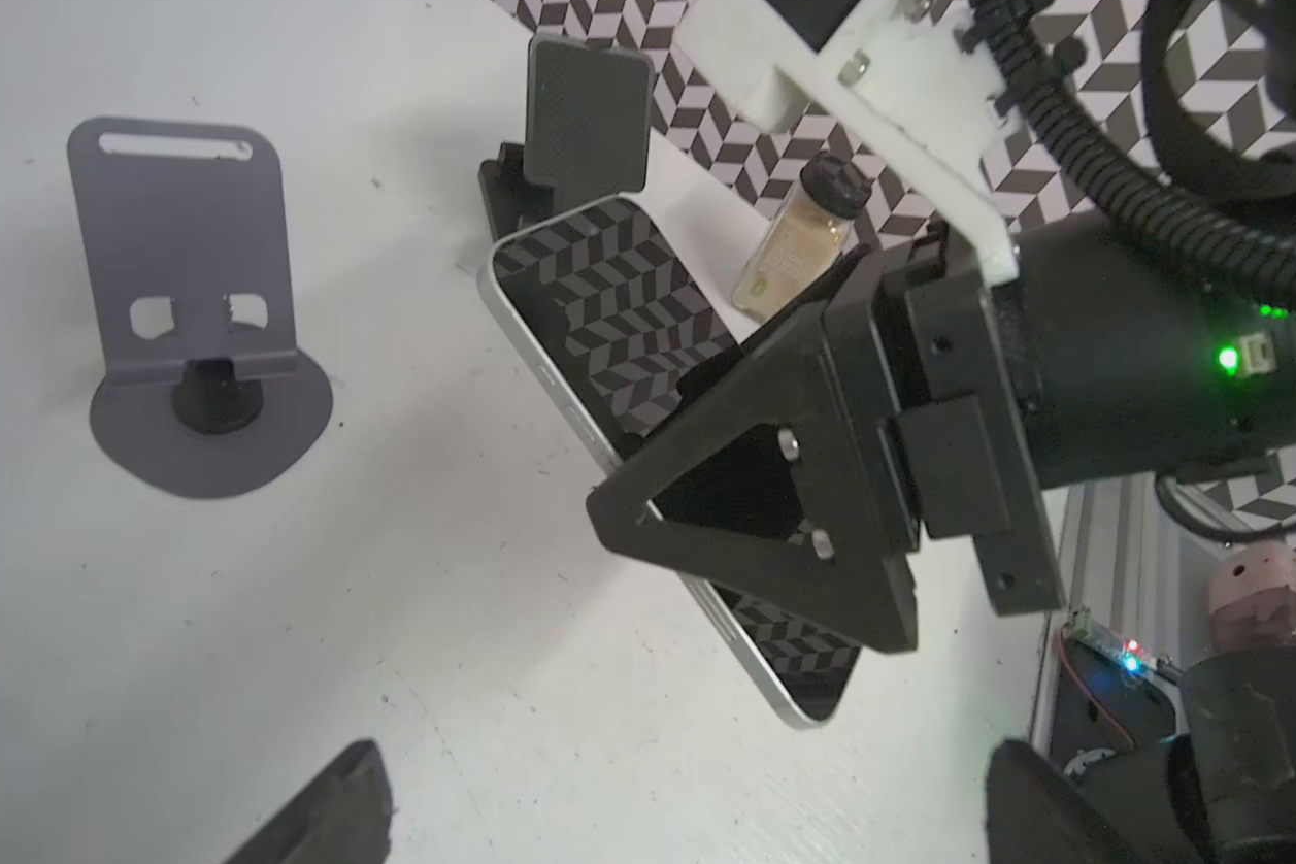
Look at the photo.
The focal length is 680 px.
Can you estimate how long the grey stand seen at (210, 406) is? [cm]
13.8cm
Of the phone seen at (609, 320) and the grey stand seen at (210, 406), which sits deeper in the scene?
the grey stand
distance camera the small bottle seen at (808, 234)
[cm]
41.0cm
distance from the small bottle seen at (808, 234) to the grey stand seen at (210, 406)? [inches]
12.4in
